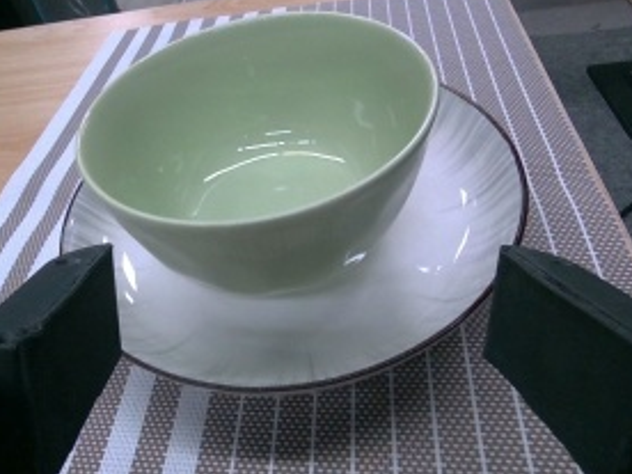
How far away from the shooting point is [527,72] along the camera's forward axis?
29.0 centimetres

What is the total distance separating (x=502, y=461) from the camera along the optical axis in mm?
153

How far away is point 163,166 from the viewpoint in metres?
0.205

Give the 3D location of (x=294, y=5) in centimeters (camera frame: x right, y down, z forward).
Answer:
(-1.8, -18.0, 38.9)

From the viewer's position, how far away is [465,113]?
0.725 ft

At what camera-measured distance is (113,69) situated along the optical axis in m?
0.357

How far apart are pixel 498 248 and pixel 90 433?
15.6 cm

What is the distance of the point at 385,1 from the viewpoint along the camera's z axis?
1.220ft

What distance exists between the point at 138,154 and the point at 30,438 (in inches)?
5.85

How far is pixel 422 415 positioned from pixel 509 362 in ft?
0.264

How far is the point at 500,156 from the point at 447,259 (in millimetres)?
46

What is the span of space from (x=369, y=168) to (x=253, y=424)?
0.112m

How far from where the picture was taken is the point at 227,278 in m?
0.152

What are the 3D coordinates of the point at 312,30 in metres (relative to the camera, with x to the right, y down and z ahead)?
(-0.002, -0.083, 0.203)

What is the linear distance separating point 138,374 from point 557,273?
152 mm

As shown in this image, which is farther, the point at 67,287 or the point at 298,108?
the point at 298,108

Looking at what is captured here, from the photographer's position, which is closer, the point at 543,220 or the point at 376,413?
the point at 376,413

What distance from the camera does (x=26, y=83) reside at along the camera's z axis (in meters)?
0.362

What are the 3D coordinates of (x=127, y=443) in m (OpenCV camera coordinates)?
(-0.066, 0.072, 0.165)

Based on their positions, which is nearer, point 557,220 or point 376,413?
point 376,413

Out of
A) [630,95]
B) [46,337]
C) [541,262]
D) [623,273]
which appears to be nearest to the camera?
[46,337]

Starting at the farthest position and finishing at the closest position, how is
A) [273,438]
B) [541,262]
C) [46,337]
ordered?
[273,438], [541,262], [46,337]

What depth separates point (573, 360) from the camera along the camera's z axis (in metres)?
0.077
